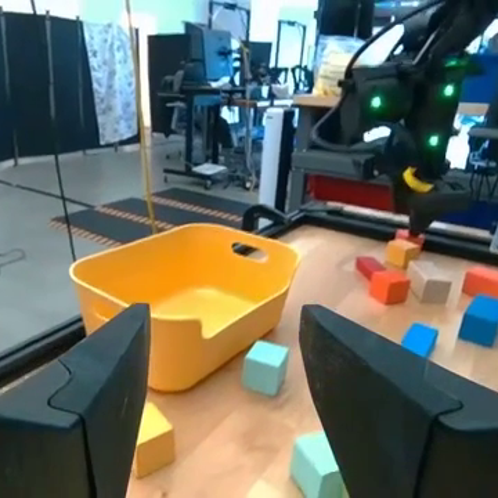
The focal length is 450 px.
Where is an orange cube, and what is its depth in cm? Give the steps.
Location: (390, 282)
Edge pixels: (370, 287), (408, 287)
Size in pixels = 408 - 370 = 38 px
Real size ~ 4.2 cm
Depth = focal length * real size / size in pixels = 450 * 4.2 / 38 = 49.7 cm
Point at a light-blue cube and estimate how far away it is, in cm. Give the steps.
Location: (264, 371)
Edge pixels: (258, 392), (271, 343)
Size in pixels = sqrt((271 - 258)**2 + (392 - 343)**2) = 51 px
Real size ~ 4.2 cm
Depth = focal length * real size / size in pixels = 450 * 4.2 / 51 = 37.1 cm
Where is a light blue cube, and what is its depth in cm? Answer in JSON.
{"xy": [421, 336], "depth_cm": 42.7}
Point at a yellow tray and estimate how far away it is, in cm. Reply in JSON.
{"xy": [212, 289], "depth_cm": 52.6}
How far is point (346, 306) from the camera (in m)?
0.513
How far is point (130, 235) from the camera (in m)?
3.351
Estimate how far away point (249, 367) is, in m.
0.366
